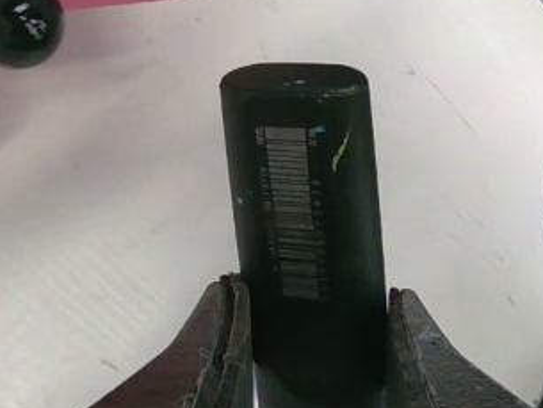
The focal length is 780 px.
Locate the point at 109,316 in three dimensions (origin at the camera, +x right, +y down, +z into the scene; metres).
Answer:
(-0.062, 0.043, 0.305)

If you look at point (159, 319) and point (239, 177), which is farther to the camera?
point (159, 319)

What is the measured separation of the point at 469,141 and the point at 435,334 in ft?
1.081

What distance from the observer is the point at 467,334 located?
1.226 feet

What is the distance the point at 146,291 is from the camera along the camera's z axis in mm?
316

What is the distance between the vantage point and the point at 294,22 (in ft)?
1.335

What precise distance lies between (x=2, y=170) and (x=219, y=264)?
94 millimetres

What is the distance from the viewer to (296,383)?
5.35 inches

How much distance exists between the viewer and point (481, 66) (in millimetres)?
457

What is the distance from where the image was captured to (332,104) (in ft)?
0.383

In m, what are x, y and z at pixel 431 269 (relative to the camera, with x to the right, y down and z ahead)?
(0.080, 0.033, 0.380)

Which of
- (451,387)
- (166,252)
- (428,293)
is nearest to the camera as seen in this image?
(451,387)

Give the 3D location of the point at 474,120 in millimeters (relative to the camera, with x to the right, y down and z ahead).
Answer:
(117, -48, 435)

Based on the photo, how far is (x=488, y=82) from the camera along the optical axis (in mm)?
454

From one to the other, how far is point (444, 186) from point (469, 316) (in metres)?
0.071

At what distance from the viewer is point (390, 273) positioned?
369 mm

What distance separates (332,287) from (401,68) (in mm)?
317

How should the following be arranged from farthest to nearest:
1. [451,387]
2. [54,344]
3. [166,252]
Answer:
[166,252], [54,344], [451,387]

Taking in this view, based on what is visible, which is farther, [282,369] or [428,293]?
[428,293]

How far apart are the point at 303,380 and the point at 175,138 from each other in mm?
227

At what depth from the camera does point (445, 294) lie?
37.8cm

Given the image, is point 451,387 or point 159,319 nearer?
point 451,387

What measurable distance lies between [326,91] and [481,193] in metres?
0.317
